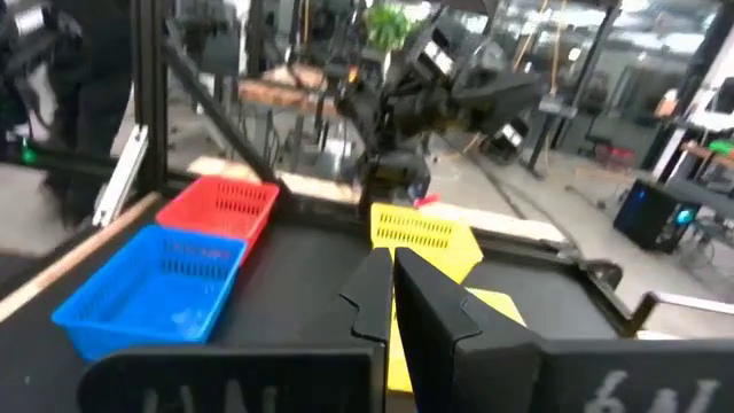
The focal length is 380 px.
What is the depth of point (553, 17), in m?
3.585
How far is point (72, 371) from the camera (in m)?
0.304
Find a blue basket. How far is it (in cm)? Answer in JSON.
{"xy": [151, 298], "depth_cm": 39.0}
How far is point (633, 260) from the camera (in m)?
2.656
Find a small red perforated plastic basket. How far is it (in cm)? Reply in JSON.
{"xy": [223, 207], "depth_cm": 57.0}
